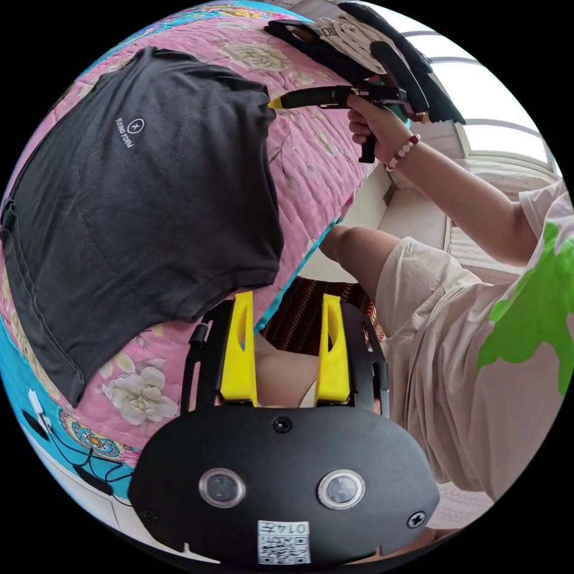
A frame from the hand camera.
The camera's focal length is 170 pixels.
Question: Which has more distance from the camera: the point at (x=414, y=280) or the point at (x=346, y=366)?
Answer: the point at (x=414, y=280)

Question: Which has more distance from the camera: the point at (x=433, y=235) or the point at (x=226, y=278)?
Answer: the point at (x=433, y=235)

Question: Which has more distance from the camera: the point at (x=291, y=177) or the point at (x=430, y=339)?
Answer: the point at (x=291, y=177)

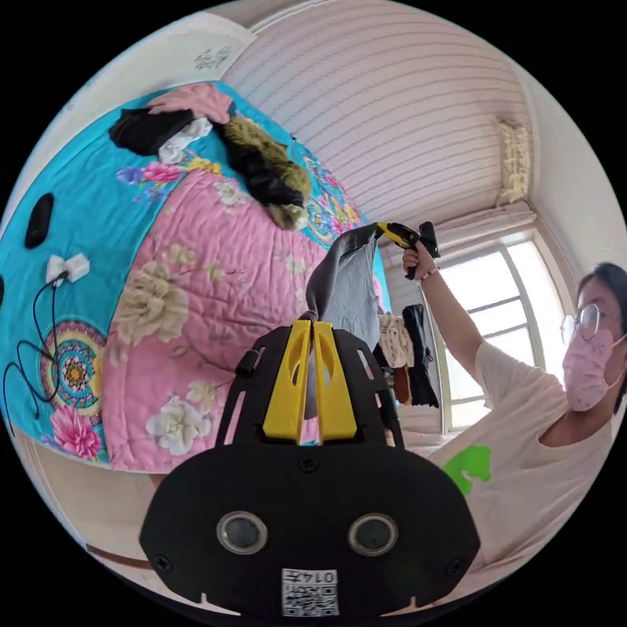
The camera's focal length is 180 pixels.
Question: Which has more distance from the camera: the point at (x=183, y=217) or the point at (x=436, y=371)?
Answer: the point at (x=436, y=371)

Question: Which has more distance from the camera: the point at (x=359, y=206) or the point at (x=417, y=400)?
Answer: the point at (x=359, y=206)

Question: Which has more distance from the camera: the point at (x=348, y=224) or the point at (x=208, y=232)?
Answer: the point at (x=348, y=224)

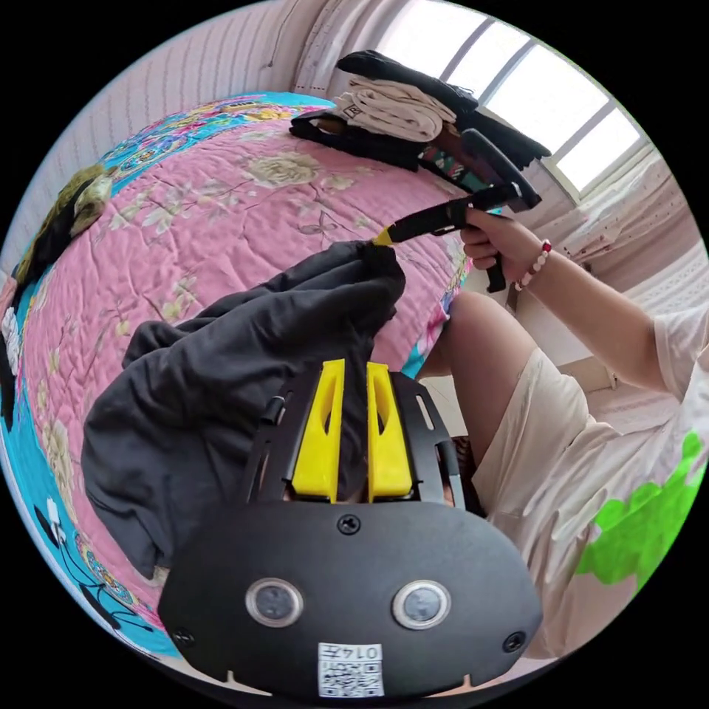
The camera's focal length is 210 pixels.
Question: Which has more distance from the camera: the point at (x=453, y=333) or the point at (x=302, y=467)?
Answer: the point at (x=453, y=333)

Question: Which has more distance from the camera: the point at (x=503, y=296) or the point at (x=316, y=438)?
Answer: the point at (x=503, y=296)

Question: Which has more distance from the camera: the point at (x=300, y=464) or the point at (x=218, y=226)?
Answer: the point at (x=218, y=226)

